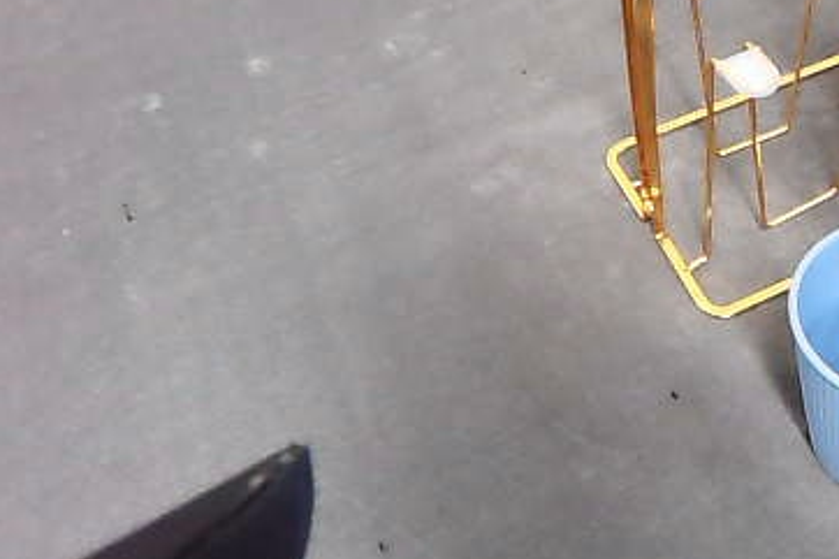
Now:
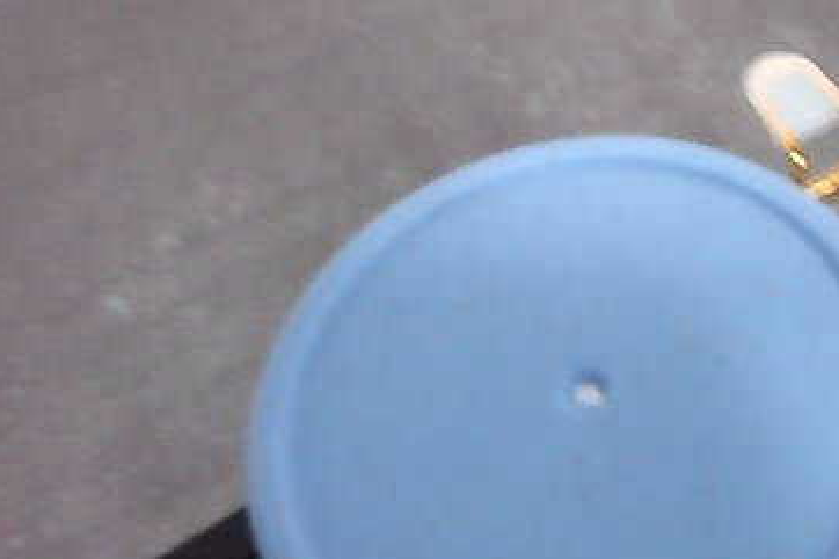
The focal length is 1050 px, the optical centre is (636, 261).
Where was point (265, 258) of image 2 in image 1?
[482, 27]
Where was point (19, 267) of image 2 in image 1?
[323, 25]
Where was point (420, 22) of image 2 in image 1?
out of view
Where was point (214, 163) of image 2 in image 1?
out of view
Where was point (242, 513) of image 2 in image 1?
on the gripper
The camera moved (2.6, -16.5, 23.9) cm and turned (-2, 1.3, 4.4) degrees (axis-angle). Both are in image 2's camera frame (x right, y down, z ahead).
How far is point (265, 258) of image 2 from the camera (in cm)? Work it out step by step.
In image 1: (482, 27)
Lens distortion: small
Corrected for the turn = (482, 27) rotated by (2, -1.3, -4.4) degrees = (437, 1)
Parallax in y = 1 - 258 = -257 px
Pixels from centre = 1 - 261 = -260 px
Depth = (focal length · move down - pixels from centre · move ahead) / parallax = (1050 · (-16.5) - (-260) · 23.9) / (-257) = (-17325 - (-6214)) / (-257) = -11111 / (-257) = 43.2 cm
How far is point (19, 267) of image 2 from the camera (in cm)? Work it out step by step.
In image 1: (323, 25)
Lens distortion: small
Corrected for the turn = (323, 25) rotated by (2, -1.3, -4.4) degrees = (275, 10)
Parallax in y = 10 - 267 = -257 px
Pixels from centre = 10 - 261 = -251 px
Depth = (focal length · move down - pixels from centre · move ahead) / parallax = (1050 · (-16.5) - (-251) · 23.9) / (-257) = (-17325 - (-5998.9)) / (-257) = -11326.1 / (-257) = 44.1 cm
